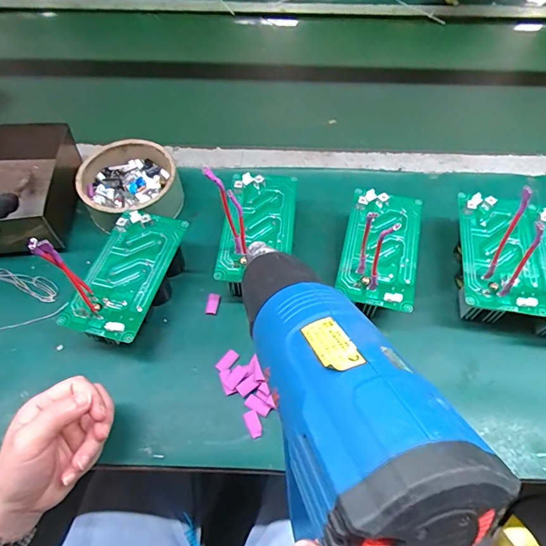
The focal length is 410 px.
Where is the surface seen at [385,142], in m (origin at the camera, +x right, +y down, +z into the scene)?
(0.185, -0.214, 0.675)

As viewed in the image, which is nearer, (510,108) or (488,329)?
(488,329)

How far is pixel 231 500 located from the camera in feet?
2.352

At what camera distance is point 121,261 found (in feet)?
1.450

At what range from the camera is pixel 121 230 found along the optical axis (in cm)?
46.5

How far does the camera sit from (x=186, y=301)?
47.8cm

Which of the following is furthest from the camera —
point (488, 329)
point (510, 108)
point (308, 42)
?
point (308, 42)

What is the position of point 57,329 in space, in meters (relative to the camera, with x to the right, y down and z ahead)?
(-0.238, 0.062, 0.453)

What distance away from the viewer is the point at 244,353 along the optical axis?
438mm

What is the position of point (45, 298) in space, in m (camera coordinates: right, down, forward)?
(-0.267, 0.030, 0.480)

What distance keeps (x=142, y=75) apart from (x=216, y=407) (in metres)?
0.665

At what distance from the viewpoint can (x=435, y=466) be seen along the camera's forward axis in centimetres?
13.9

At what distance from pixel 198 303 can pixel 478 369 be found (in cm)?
31.2

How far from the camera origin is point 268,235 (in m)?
0.467

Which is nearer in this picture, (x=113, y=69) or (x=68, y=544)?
(x=68, y=544)

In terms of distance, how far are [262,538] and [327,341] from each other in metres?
0.485

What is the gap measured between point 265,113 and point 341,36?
0.222 metres

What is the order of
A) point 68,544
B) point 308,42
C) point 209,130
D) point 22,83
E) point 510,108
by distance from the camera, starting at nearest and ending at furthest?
point 68,544
point 510,108
point 22,83
point 308,42
point 209,130

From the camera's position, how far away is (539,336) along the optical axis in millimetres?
450

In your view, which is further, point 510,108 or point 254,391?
point 510,108

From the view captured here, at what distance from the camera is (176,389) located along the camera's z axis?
421 mm

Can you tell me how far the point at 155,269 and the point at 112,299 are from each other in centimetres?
5.3

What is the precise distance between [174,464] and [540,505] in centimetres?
147.3
